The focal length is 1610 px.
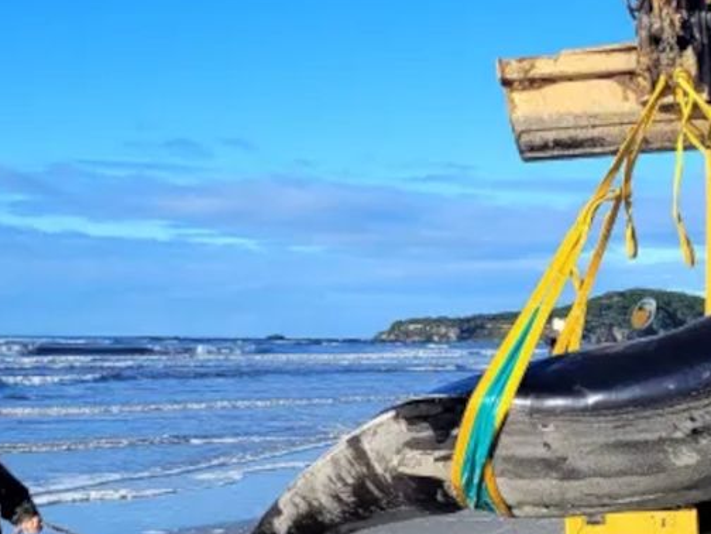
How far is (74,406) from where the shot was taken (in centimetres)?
3532

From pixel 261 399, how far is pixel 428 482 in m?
32.7

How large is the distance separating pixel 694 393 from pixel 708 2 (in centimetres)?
241

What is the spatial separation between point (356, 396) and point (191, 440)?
523 inches

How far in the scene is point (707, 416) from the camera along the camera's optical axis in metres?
5.85

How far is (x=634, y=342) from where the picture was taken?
20.3 ft

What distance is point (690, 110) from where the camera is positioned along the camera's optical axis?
23.1 feet

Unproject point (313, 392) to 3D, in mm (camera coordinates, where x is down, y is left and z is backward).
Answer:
(3278, 1084, -42347)

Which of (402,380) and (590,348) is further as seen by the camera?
(402,380)

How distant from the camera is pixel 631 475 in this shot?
594 centimetres

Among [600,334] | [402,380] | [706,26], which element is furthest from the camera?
[402,380]

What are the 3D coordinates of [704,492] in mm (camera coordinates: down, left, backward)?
(852, -1321, -6007)

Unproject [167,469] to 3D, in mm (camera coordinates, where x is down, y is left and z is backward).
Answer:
(2774, 2571, -22204)

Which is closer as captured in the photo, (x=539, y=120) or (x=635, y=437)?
(x=635, y=437)

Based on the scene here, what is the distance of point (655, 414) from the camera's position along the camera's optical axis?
590 centimetres

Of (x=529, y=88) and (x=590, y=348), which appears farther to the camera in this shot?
(x=529, y=88)

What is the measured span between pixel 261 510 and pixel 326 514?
11.2 m

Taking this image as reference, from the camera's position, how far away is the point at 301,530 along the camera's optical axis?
6.98 m

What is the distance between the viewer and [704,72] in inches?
287

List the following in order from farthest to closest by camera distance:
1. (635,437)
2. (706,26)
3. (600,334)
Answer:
(600,334) → (706,26) → (635,437)

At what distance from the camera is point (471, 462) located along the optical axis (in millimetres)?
6182

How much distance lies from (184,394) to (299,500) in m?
33.8

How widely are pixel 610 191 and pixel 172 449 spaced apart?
18.9m
